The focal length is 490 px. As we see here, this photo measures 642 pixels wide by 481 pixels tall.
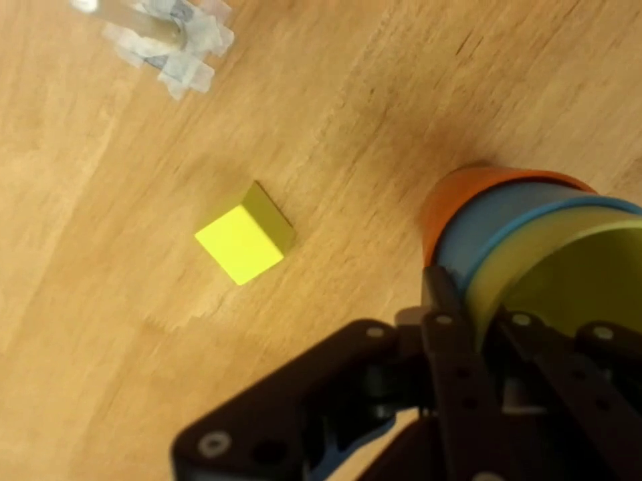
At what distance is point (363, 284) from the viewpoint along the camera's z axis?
0.281 metres

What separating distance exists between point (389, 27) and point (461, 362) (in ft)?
0.572

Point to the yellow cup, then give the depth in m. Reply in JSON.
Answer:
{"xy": [627, 286], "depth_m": 0.171}

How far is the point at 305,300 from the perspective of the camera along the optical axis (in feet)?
0.932

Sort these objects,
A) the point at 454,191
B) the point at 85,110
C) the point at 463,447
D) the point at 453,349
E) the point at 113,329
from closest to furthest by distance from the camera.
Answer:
the point at 463,447 < the point at 453,349 < the point at 454,191 < the point at 85,110 < the point at 113,329

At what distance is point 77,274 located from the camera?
10.73 inches

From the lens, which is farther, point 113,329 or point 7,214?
point 113,329

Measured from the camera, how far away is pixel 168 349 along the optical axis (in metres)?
0.295

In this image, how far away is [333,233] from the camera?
0.266m

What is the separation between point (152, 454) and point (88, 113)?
0.219m

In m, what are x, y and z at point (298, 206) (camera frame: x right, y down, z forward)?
(-0.011, -0.018, 0.259)

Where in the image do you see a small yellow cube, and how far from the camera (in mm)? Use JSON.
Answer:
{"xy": [239, 244], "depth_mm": 236}

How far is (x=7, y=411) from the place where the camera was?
31.1 centimetres

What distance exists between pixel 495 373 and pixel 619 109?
18.6 cm

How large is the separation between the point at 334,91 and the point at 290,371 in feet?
0.535

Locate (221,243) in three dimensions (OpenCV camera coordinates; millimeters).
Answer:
(-47, 1, 235)

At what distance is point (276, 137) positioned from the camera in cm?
24.3

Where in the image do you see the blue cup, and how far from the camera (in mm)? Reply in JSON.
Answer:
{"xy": [501, 204], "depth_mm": 164}

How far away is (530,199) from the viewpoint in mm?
155

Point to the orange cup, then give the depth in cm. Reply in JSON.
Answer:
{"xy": [451, 200], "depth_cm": 19.9}

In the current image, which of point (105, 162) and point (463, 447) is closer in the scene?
point (463, 447)
